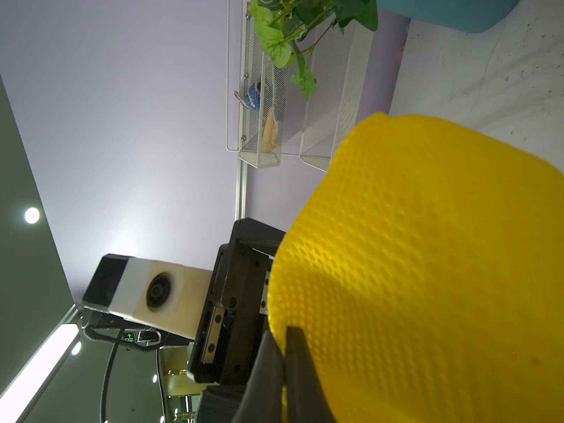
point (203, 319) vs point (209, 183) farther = point (209, 183)
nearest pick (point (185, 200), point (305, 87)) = point (305, 87)
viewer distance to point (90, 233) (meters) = 0.721
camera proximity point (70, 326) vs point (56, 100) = point (56, 100)
